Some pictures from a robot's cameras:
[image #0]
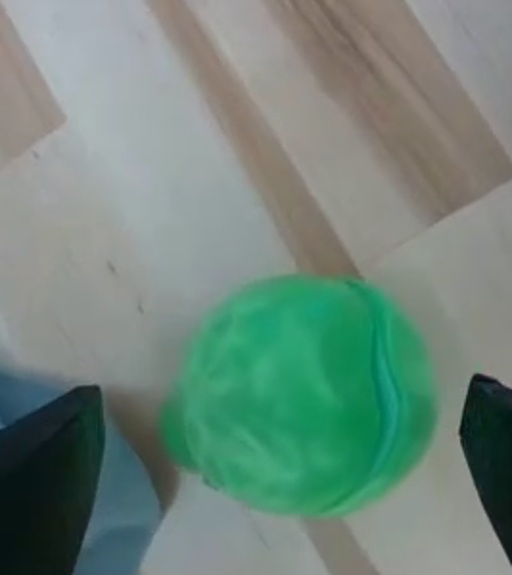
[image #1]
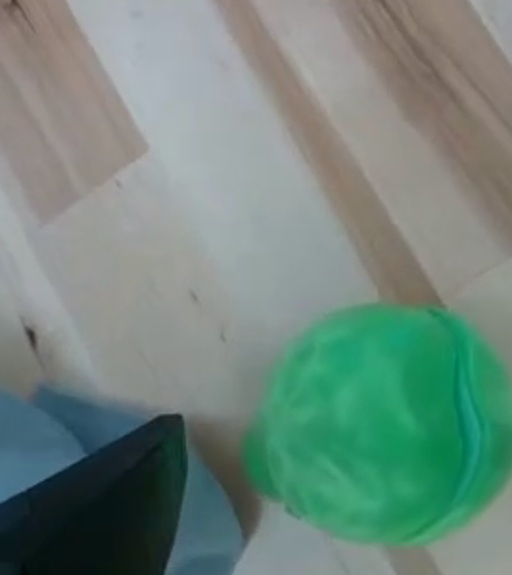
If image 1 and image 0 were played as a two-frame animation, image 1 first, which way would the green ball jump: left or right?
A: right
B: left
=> B
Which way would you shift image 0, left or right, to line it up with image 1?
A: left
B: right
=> B
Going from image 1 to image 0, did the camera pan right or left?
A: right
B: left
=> A
